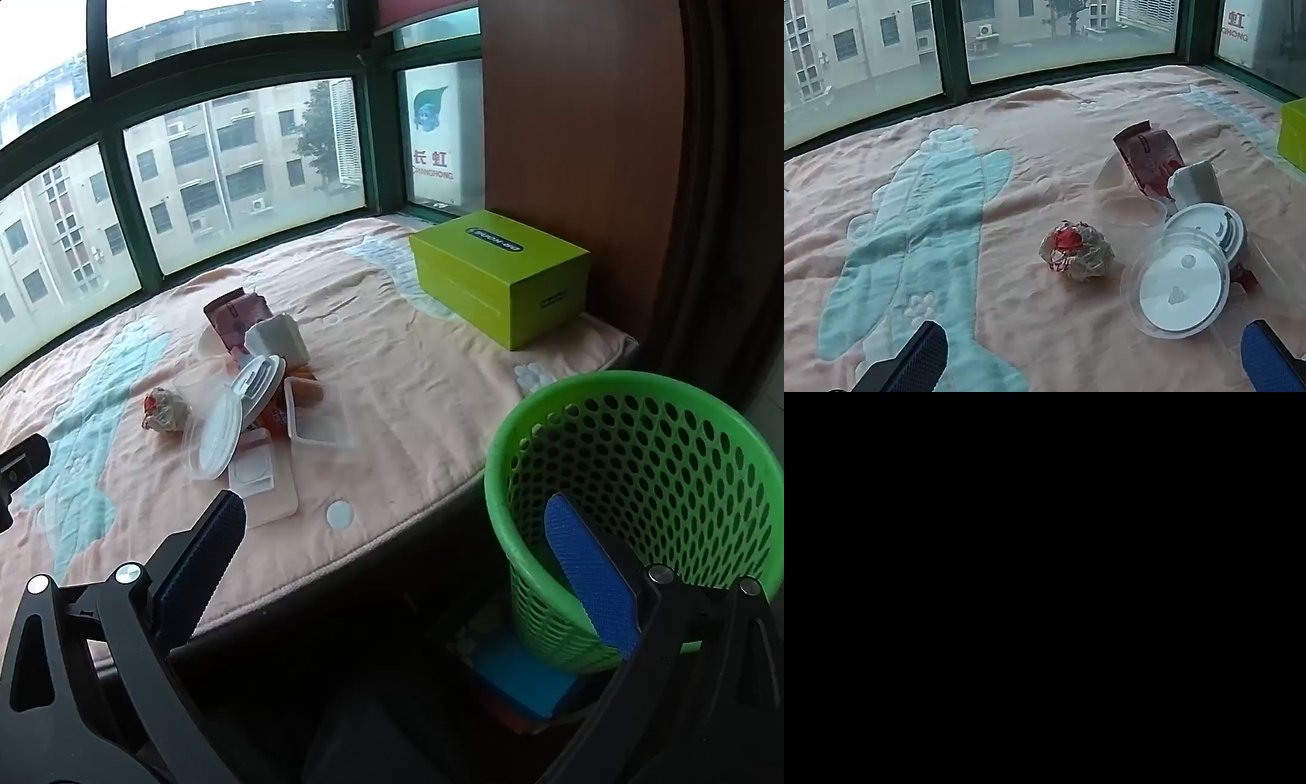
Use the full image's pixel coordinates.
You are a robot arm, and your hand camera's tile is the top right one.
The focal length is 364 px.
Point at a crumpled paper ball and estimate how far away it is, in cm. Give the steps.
Position in the image: (1077, 250)
Opposite edges: (1068, 275), (1088, 224)
Size in the image = √((1088 − 1068)² + (275 − 224)²) = 55 px
Actual size ≈ 4.9 cm
Depth = focal length × actual size / size in the image = 364 × 4.9 / 55 = 32.4 cm
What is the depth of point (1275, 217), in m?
0.408
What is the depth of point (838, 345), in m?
0.270
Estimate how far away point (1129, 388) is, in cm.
25.6
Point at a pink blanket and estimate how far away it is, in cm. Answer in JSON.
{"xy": [1032, 381], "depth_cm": 26.1}
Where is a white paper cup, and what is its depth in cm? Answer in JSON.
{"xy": [1194, 185], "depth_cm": 37.3}
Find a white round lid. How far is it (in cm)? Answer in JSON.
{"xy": [1203, 228], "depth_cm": 32.7}
